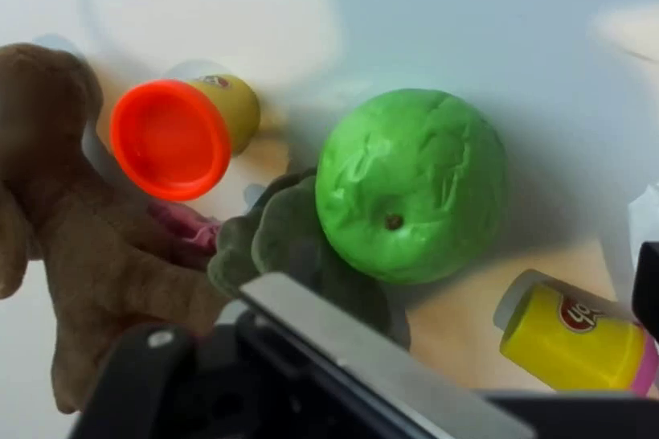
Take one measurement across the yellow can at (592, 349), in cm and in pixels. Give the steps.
Actual span: about 7.8 cm
Endpoints: (496, 309), (655, 375)
Span in the image = sqrt((655 - 496)^2 + (375 - 309)^2) = 172 px
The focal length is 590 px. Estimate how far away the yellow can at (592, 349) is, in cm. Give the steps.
Depth = focal length * actual span / span in the image = 590 * 7.8 / 172 = 26.8 cm
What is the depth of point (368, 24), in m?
0.263
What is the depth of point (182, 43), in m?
0.287
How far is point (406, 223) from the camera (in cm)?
21.8
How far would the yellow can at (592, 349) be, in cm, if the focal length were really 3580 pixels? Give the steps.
Depth = focal length * actual span / span in the image = 3580 * 7.8 / 172 = 162.3 cm
